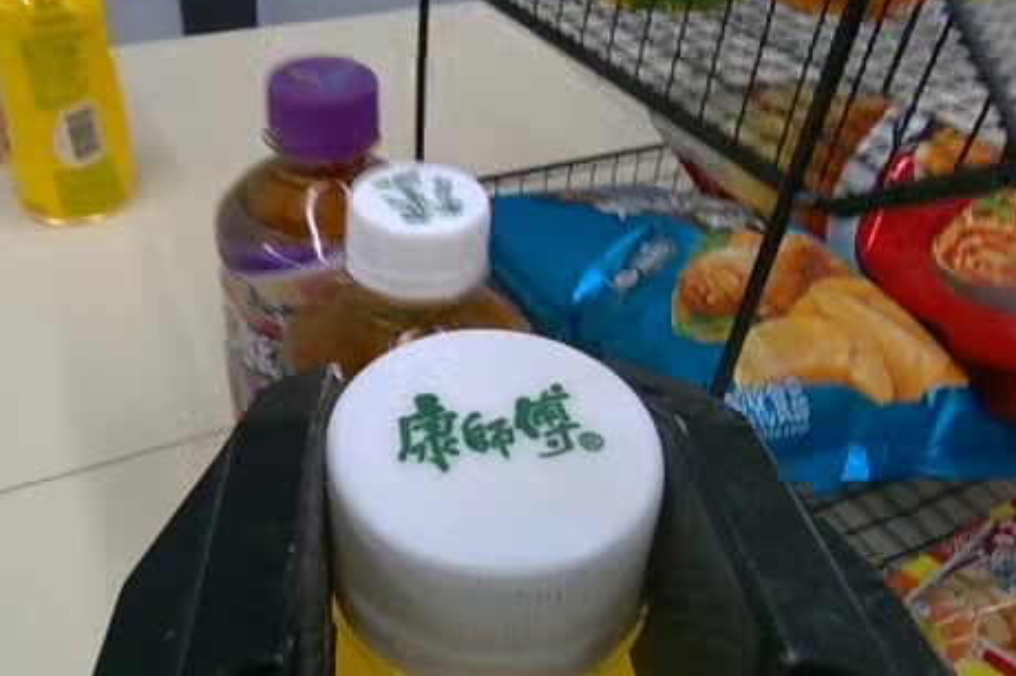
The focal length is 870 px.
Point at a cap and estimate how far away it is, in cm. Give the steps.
Pixel: (493, 460)
Edge pixels: (330, 511), (657, 511)
Span in pixels = 657 − 330 = 327 px
Real span ≈ 2.8 cm
Depth = focal length × real span ÷ span in pixels = 870 × 2.8 ÷ 327 = 7.4 cm
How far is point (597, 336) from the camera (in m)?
0.29
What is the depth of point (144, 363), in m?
0.36
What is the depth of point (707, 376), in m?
0.25
